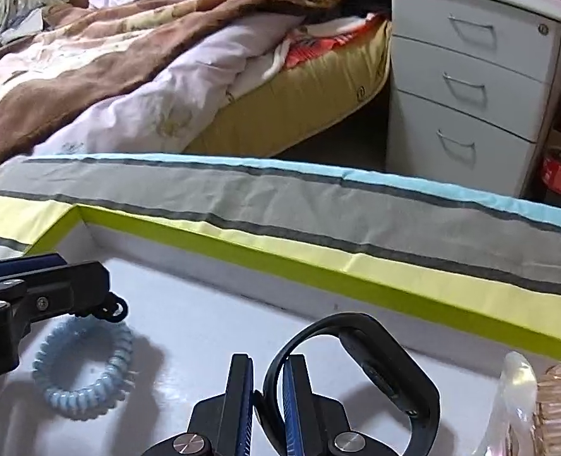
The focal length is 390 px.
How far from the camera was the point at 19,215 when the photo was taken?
0.264 metres

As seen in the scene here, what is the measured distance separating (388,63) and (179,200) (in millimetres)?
800

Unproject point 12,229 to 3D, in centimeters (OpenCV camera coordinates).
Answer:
(-20.8, -0.5, 25.3)

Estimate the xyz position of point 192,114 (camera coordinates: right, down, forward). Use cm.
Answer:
(-13.4, -17.7, 57.7)

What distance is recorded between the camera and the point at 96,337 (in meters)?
0.172

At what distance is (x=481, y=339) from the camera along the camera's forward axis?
13.6 centimetres

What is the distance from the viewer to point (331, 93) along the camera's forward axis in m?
0.815

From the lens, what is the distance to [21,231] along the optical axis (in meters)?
0.249

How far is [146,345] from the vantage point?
0.169 m

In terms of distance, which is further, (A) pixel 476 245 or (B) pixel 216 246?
(A) pixel 476 245

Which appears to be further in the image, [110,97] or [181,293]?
[110,97]

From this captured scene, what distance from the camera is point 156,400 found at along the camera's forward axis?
0.148m

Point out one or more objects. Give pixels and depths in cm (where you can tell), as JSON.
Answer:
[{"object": "light blue spiral hair tie", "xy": [86, 370]}, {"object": "black wristband", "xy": [384, 373], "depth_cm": 12.4}]

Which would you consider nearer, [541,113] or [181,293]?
[181,293]

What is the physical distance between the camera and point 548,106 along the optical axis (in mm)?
662

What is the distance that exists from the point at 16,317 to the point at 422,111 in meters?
0.947

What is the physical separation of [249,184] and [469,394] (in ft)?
0.591

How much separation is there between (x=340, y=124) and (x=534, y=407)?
1.055m
